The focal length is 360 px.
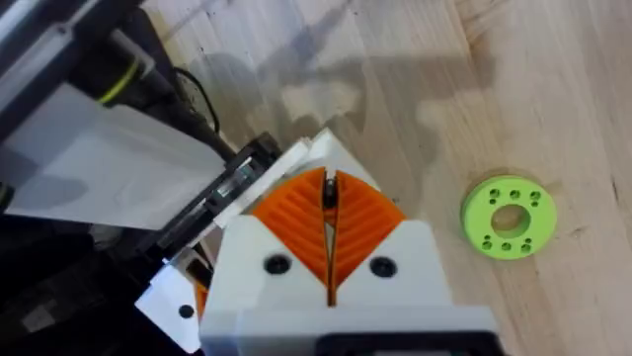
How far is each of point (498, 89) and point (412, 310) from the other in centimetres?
31.8

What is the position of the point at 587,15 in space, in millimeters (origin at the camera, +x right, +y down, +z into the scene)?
(243, -143, 328)

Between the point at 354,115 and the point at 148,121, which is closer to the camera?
the point at 148,121

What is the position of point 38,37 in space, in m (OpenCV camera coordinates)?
(-0.077, -0.037, 0.098)

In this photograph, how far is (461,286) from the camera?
0.411 meters

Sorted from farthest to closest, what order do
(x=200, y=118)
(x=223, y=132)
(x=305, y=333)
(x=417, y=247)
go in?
(x=223, y=132)
(x=200, y=118)
(x=417, y=247)
(x=305, y=333)

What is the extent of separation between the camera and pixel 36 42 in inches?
3.86

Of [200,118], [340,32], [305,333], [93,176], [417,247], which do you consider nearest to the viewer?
[305,333]

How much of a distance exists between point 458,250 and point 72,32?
39.4 centimetres

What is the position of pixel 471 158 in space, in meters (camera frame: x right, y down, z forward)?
(0.156, -0.015, 0.373)

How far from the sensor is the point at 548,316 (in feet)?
1.333

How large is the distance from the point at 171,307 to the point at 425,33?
12.62 inches

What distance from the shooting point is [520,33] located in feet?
1.110

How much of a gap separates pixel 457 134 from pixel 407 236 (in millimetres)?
273

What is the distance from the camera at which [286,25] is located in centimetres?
36.5

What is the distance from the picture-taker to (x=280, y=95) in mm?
383

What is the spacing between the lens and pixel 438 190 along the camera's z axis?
0.386 metres

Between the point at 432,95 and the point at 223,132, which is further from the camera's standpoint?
the point at 223,132

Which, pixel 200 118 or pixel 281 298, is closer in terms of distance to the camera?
pixel 281 298

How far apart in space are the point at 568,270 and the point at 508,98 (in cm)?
20.0

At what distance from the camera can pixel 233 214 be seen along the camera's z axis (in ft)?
0.706

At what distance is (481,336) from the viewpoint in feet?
0.295

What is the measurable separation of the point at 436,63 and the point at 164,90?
254 mm
